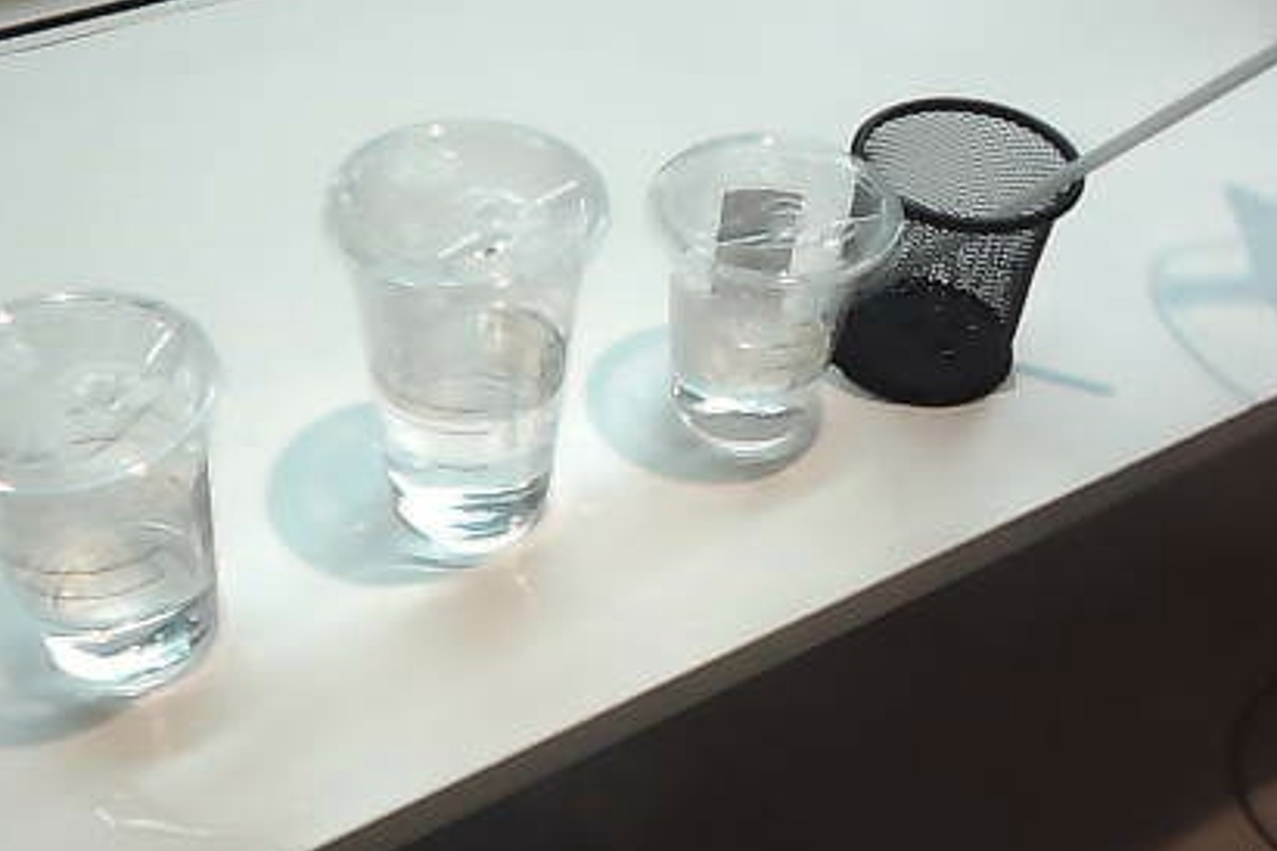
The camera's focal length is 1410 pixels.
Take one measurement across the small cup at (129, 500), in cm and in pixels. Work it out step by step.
True span ≈ 13.8 cm
Edge pixels: (3, 305), (213, 631)
Span in the image = √((213 − 3)² + (631 − 305)²) = 388 px
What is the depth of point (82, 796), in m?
0.483
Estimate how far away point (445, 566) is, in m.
0.555
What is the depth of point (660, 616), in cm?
53.9
